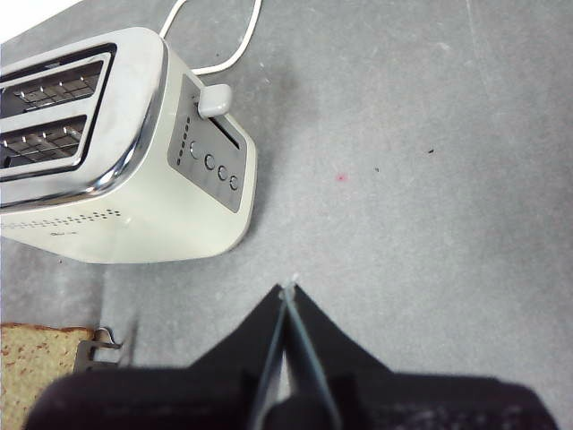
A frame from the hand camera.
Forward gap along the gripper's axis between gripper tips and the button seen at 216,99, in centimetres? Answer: 22.2 centimetres.
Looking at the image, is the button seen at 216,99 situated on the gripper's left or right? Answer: Left for the button seen at 216,99.
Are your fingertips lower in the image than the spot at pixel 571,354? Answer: No.
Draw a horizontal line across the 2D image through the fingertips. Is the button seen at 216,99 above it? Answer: Yes.
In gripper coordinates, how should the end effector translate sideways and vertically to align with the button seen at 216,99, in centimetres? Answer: It's 6.2 centimetres left and 4.0 centimetres up in the gripper's frame.
